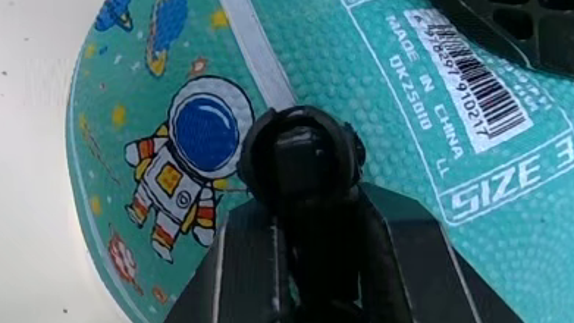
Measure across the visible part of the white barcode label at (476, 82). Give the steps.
Real size: about 2.8 cm
Endpoints: (440, 12), (505, 140)
Size in the image = sqrt((505 - 440)^2 + (140 - 12)^2) = 144 px
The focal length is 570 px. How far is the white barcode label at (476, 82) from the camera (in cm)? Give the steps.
Depth = focal length * real size / size in the image = 570 * 2.8 / 144 = 11.1 cm
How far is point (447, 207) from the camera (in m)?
0.102
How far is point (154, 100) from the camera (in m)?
0.117
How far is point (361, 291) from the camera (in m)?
0.087
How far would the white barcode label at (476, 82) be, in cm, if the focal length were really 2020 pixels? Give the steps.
Depth = focal length * real size / size in the image = 2020 * 2.8 / 144 = 39.3 cm
